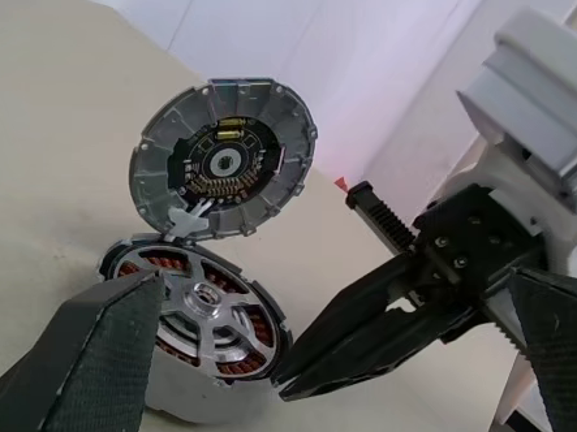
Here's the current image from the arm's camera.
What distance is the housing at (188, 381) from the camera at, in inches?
~7.7 inches
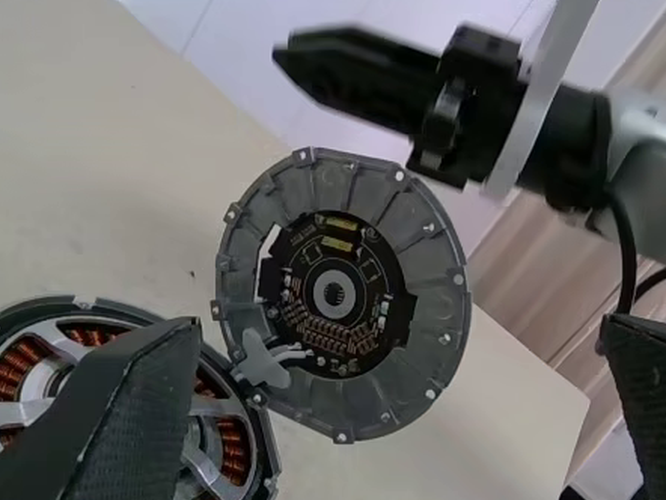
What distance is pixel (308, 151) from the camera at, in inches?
~6.7 inches
